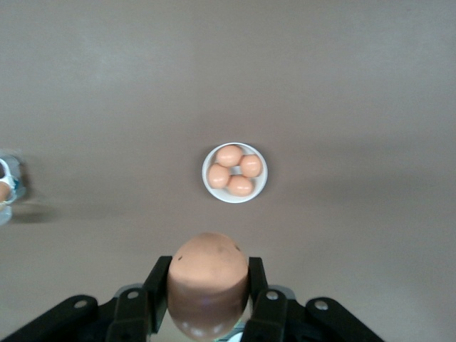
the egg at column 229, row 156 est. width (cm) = 5
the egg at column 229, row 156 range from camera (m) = 0.50
